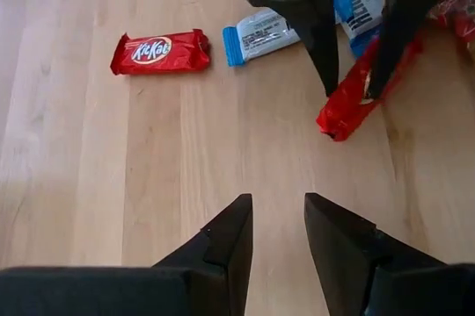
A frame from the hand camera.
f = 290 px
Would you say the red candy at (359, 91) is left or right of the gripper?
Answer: right
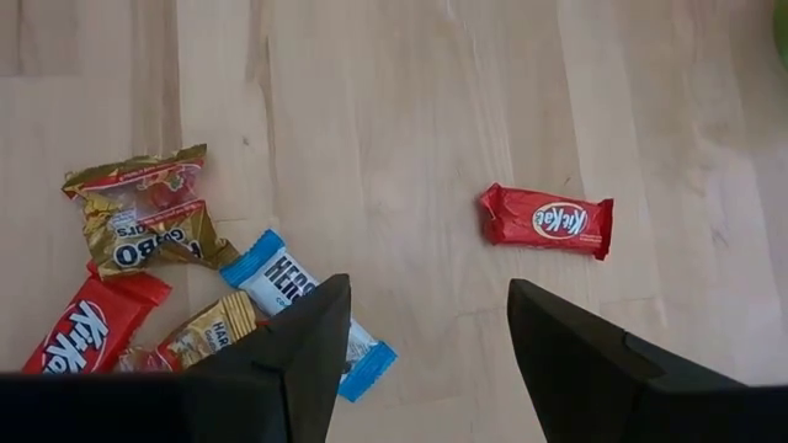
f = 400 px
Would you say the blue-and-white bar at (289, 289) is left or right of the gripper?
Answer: left
